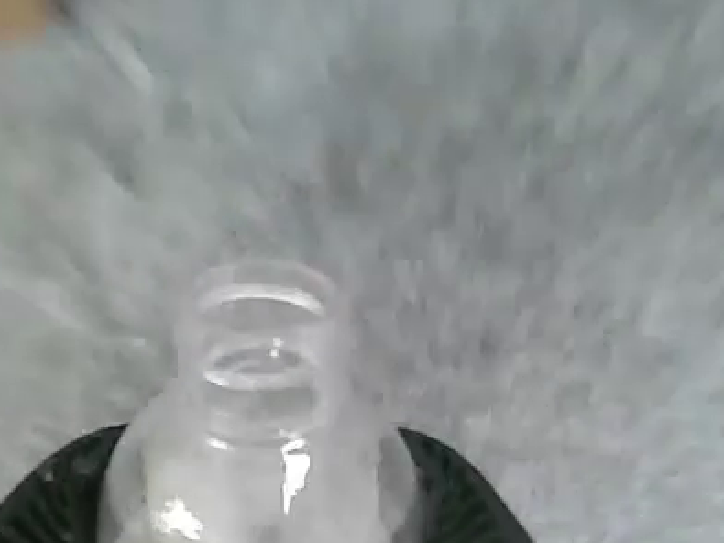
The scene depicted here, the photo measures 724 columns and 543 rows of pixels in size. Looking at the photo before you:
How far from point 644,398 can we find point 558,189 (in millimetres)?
60

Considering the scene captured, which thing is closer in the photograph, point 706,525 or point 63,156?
point 63,156

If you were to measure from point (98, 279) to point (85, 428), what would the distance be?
0.038 m

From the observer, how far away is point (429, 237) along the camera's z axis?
0.191 m

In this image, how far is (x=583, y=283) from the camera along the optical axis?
0.200m

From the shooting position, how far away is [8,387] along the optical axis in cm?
18.6

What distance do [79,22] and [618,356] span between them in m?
0.145

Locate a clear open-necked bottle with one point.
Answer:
(255, 430)

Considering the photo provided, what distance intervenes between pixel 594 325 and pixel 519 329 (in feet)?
0.061

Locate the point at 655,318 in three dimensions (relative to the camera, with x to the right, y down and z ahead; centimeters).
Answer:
(7.1, 1.2, 20.6)

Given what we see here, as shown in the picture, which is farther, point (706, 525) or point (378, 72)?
point (706, 525)

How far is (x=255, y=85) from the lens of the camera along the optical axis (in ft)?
0.572

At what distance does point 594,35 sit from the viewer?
182 millimetres

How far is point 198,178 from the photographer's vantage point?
0.586 ft

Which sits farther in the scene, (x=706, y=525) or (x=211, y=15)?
(x=706, y=525)

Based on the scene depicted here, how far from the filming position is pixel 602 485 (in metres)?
0.218

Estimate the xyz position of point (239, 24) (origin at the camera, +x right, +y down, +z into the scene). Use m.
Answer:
(-0.025, -0.050, 0.170)

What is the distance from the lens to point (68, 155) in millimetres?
173
